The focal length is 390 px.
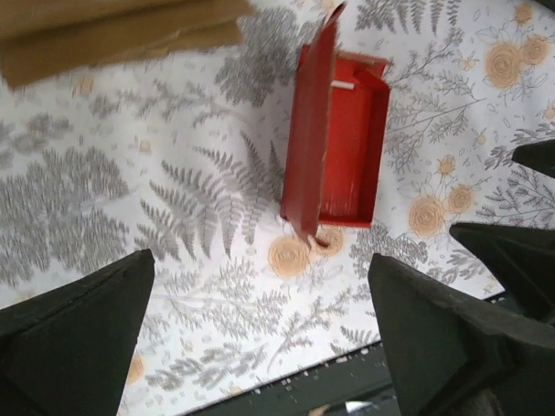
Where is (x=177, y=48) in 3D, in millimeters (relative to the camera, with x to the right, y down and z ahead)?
(-73, -117, 286)

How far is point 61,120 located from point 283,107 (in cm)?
18.3

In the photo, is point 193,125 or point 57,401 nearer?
point 57,401

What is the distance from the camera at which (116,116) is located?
12.39 inches

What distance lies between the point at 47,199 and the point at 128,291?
0.229 meters

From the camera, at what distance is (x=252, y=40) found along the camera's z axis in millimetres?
337

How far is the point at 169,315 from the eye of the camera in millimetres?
343

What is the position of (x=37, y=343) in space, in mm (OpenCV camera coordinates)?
(-48, 27, 76)

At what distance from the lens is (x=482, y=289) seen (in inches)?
16.83

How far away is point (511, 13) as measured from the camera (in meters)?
0.401

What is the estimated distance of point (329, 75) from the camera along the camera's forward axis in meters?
0.234

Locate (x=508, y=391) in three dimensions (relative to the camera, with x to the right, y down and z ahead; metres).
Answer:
(0.039, 0.031, 0.067)

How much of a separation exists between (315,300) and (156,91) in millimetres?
236

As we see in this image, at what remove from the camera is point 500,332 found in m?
0.075

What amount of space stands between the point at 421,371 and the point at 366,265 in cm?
28.9

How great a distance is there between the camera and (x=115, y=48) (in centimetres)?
26.4

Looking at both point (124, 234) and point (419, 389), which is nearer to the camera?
point (419, 389)

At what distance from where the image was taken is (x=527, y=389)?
6.2 centimetres

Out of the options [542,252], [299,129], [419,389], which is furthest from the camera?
[299,129]

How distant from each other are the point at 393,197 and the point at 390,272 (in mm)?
273

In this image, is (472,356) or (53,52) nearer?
(472,356)

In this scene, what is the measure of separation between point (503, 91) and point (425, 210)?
147 millimetres

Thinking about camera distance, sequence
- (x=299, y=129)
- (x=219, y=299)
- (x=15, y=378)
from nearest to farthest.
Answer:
(x=15, y=378), (x=299, y=129), (x=219, y=299)
